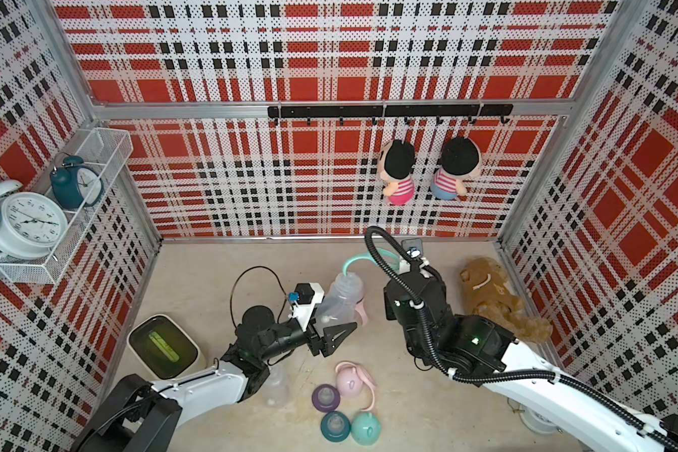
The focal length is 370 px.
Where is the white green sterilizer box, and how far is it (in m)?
(166, 351), 0.918 m
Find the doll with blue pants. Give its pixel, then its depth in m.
(460, 156), 0.939 m
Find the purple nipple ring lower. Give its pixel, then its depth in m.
(325, 397), 0.879 m
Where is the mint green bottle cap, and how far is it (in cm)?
(365, 428), 81.0 cm
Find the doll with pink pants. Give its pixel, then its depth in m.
(397, 157), 0.952 m
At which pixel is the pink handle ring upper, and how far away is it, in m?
(367, 376), 0.920 m
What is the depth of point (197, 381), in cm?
55.1
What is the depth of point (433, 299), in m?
0.49
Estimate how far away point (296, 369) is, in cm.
94.1
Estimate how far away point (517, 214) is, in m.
1.17
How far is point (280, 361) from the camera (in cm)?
75.5
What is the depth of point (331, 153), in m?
1.05
